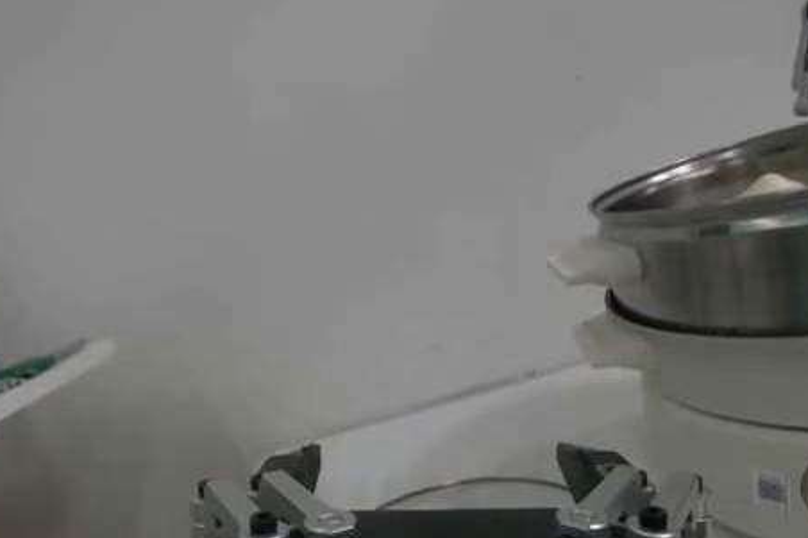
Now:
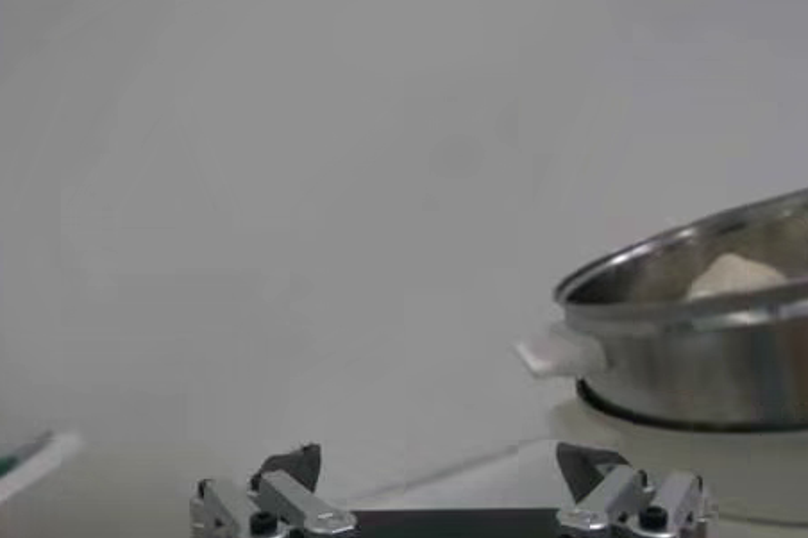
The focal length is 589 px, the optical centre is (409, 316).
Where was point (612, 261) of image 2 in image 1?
[651, 179]
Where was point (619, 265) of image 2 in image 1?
[659, 183]
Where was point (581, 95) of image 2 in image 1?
[625, 11]
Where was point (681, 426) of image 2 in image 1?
[710, 332]
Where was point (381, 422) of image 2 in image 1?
[403, 342]
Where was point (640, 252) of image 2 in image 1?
[681, 171]
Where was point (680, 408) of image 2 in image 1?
[710, 314]
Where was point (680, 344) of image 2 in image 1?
[714, 249]
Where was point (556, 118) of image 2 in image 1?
[597, 35]
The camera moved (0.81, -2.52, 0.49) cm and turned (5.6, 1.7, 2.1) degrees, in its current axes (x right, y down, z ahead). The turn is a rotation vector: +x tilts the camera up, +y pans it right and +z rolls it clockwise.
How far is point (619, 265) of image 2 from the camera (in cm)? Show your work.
Same point in image 1: (659, 183)
Lens distortion: small
Without the rotation = (659, 183) rotated by (-5.6, -1.7, -2.1) degrees = (631, 235)
Shift in y = 235 - 265 = -30 px
Pixels from centre = 235 - 316 = -81 px
Depth = (focal length * move down - pixels from centre * move ahead) / shift = (589 * (-2.52) - (-81) * 0.49) / (-30) = (-1484.28 - (-39.69)) / (-30) = -1444.59 / (-30) = 48.2 cm
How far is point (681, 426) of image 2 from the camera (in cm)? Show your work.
Same point in image 1: (710, 332)
Lens distortion: small
Without the rotation = (710, 332) rotated by (-5.6, -1.7, -2.1) degrees = (692, 379)
Shift in y = 379 - 426 = -47 px
Pixels from centre = 379 - 316 = 63 px
Depth = (focal length * move down - pixels from centre * move ahead) / shift = (589 * (-2.52) - 63 * 0.49) / (-47) = (-1484.28 - 30.87) / (-47) = -1515.15 / (-47) = 32.2 cm
